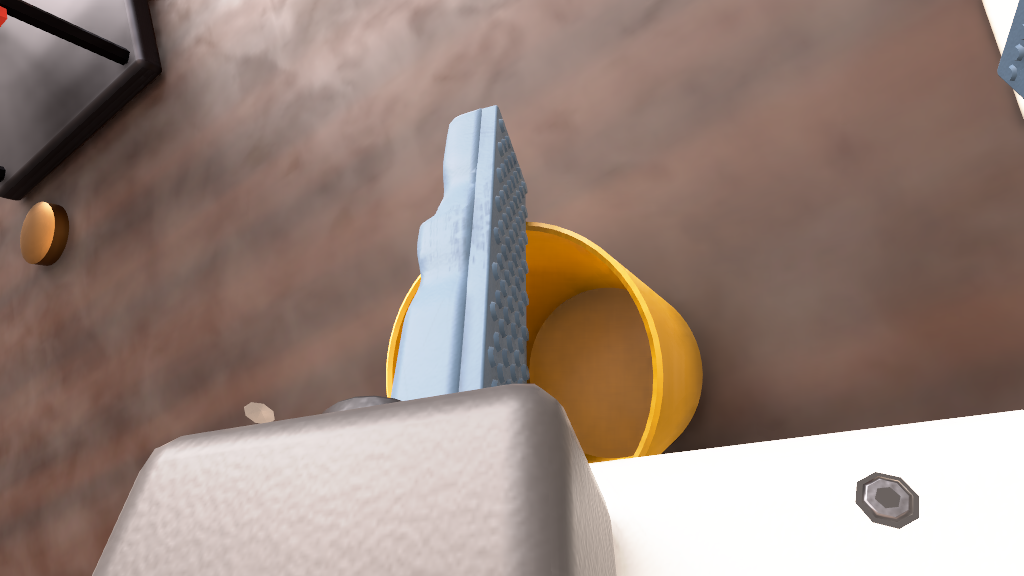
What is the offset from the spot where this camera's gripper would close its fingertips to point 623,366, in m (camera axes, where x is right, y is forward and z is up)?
(0.036, 0.063, -0.058)

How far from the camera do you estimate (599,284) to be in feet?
0.65

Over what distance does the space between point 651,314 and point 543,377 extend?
3.56 inches

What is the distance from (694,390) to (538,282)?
5.6 cm

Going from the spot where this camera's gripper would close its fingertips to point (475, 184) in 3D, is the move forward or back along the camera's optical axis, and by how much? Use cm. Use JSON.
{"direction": "back", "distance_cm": 2.5}

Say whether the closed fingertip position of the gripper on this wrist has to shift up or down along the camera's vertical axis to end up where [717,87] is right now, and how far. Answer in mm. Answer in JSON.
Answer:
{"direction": "up", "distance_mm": 36}

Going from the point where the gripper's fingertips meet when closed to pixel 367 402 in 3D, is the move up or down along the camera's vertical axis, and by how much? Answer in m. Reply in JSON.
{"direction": "down", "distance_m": 0.040}

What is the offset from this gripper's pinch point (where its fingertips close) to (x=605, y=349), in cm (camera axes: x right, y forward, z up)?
(3.0, 6.7, -5.3)

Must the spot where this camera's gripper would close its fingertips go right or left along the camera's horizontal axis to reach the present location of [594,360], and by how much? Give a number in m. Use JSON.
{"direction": "right", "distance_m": 0.027}

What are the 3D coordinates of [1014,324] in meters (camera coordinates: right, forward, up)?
(0.134, 0.159, -0.010)

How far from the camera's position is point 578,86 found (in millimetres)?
226

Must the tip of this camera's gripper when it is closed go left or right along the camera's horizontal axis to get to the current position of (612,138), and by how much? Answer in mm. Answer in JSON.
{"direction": "right", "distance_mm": 36}

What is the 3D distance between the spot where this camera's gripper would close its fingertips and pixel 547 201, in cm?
9.4

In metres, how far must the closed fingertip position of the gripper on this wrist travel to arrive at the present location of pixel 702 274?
0.09

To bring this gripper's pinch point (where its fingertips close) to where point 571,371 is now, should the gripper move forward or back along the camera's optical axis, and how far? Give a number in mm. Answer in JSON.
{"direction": "forward", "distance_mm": 71}

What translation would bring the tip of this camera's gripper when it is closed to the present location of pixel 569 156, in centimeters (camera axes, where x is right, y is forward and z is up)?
(2.1, 9.1, 1.7)

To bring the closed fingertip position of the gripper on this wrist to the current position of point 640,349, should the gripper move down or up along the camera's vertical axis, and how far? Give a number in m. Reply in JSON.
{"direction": "down", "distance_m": 0.052}

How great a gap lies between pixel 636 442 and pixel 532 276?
2.53 inches

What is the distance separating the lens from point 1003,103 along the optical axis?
0.545 feet

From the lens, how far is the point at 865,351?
17.4 cm
